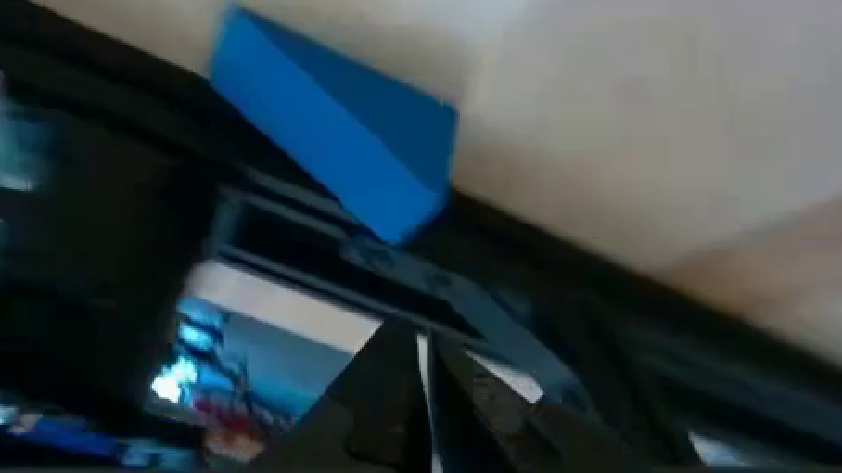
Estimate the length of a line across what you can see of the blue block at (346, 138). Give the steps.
True span ≈ 6.6 cm
Endpoints: (209, 73), (447, 187)
Span in the image = √((447 - 209)² + (187 - 73)²) = 264 px
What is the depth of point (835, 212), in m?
0.145
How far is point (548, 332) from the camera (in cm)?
18.0
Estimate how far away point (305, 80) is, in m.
0.134
